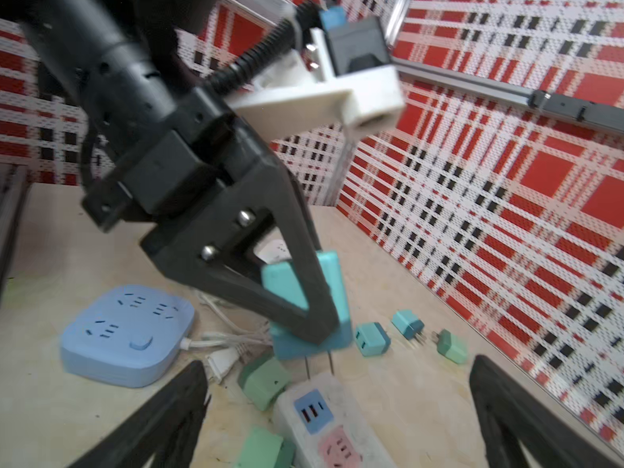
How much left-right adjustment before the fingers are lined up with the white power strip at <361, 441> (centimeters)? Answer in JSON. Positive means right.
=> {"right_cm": 2.8}
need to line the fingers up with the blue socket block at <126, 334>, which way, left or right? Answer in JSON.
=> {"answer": "left"}
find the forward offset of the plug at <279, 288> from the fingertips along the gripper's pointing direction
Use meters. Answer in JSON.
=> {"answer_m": 0.041}
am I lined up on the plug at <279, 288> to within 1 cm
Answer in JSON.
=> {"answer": false}
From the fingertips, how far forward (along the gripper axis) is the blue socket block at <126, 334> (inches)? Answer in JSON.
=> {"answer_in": 5.3}
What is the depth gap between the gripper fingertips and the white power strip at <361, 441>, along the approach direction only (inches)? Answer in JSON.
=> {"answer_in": 3.4}
